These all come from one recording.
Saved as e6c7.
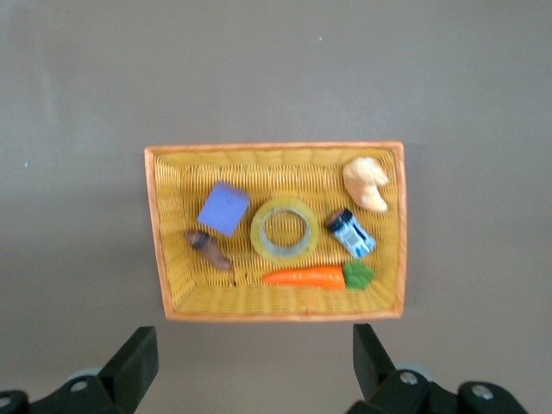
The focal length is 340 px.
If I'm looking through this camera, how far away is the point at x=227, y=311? 21.7 inches
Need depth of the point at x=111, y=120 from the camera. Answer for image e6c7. 22.0 inches
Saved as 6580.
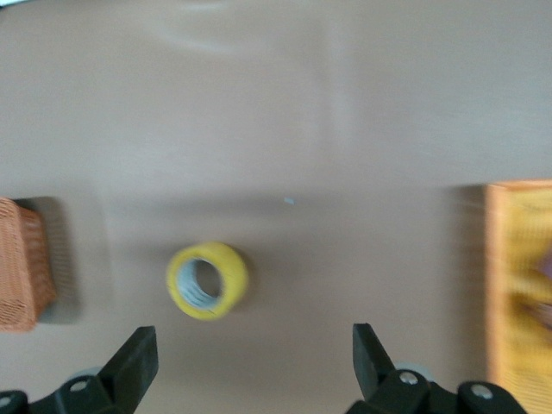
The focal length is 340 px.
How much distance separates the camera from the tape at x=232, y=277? 18.8 inches
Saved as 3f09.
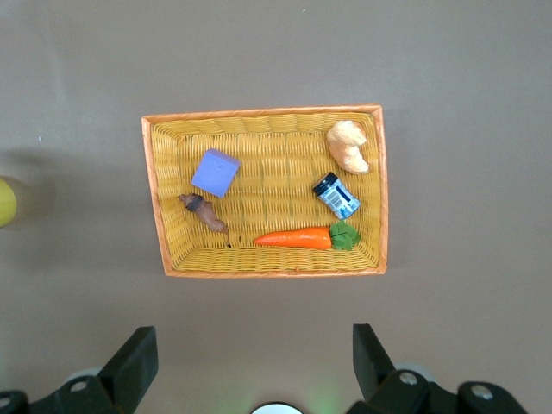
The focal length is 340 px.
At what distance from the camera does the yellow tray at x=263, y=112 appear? 20.8 inches
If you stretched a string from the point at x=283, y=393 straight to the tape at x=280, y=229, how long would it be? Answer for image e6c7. 12.5 inches
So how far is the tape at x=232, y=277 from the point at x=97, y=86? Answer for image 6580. 15.4 inches
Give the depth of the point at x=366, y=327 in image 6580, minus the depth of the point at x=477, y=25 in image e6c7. -15.0 inches
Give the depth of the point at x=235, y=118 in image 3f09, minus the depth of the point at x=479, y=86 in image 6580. 5.6 inches
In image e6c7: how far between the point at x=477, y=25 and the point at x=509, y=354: 22.7 inches
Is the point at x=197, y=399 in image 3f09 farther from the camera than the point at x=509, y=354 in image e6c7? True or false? true
